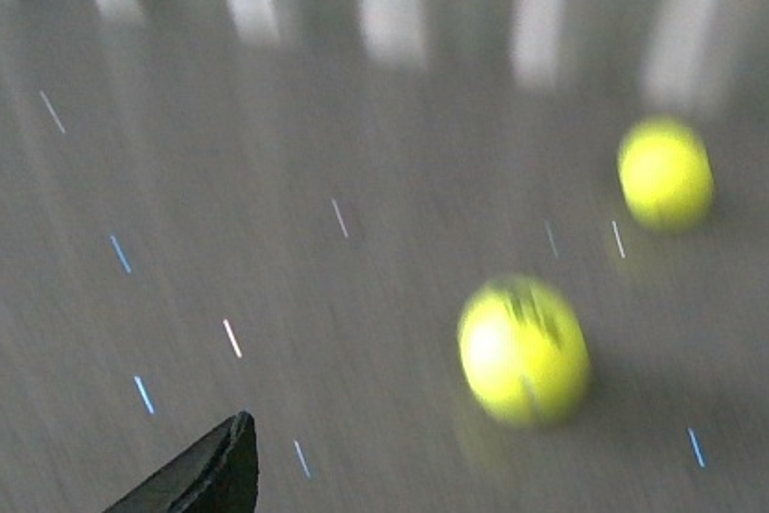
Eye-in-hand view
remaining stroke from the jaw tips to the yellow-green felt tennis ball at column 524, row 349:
233 mm.
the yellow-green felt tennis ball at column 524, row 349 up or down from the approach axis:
Down.
